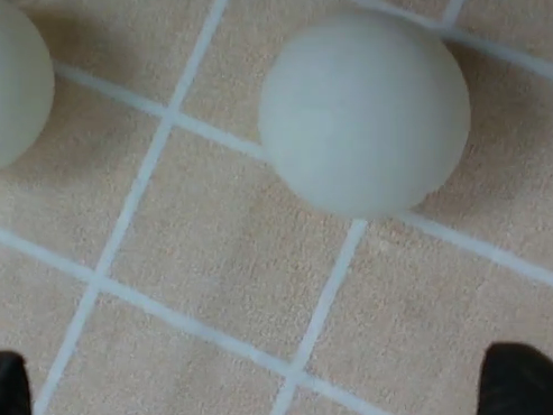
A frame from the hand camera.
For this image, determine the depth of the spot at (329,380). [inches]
8.4 inches
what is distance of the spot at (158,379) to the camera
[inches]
8.5 inches
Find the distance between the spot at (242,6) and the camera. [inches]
8.7 inches
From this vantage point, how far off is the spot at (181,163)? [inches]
8.6 inches
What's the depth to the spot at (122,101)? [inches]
8.8 inches
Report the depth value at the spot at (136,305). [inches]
8.6 inches
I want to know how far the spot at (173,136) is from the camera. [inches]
8.7 inches
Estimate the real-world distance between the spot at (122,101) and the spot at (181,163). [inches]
0.8 inches
